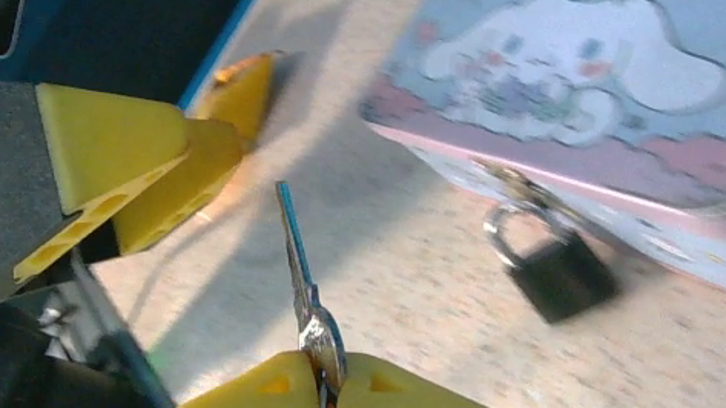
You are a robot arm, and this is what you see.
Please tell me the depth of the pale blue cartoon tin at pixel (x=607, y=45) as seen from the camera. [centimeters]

~19.2 centimeters.

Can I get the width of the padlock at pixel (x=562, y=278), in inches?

~1.1 inches.

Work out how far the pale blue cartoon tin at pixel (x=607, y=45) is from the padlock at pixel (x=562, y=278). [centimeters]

~8.7 centimeters.

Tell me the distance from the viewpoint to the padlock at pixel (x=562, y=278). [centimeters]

~22.4 centimeters.

